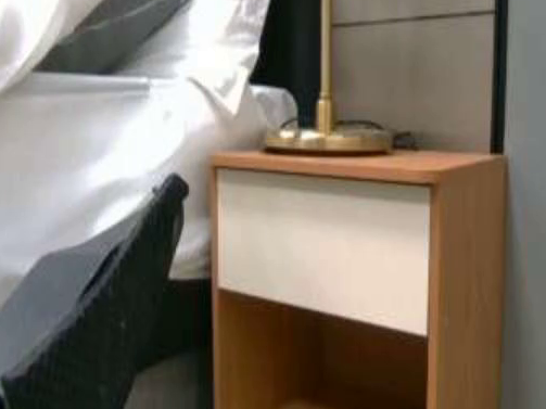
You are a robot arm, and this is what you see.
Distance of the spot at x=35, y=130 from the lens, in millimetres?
Approximately 702 mm

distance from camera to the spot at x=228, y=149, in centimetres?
Approximately 88.5 cm

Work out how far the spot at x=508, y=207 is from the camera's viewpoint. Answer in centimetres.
Approximately 83.8 cm

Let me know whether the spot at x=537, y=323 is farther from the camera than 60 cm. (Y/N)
Y

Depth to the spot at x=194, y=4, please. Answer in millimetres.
Approximately 959 mm

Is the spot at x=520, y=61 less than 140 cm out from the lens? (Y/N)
Y

